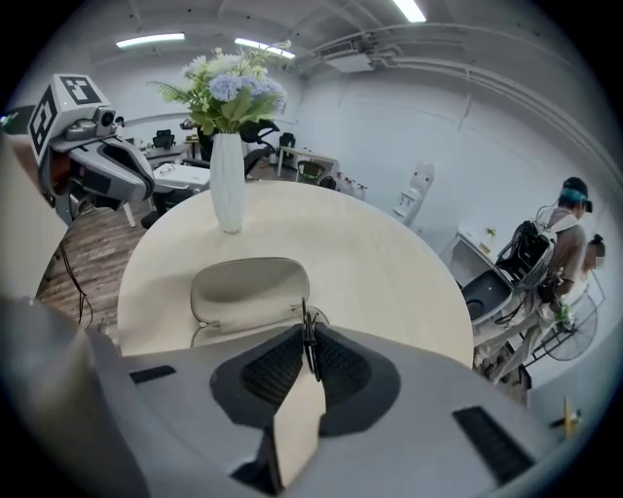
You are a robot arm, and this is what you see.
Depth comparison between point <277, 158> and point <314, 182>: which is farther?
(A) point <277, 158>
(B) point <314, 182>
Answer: A
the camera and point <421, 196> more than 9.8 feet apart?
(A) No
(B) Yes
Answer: A
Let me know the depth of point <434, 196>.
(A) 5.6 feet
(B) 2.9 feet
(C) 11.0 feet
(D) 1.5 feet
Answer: A
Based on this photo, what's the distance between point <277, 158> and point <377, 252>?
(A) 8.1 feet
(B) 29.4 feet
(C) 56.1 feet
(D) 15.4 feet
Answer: D
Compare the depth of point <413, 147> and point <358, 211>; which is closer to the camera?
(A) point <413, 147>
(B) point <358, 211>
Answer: B
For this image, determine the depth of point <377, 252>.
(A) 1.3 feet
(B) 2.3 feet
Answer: A
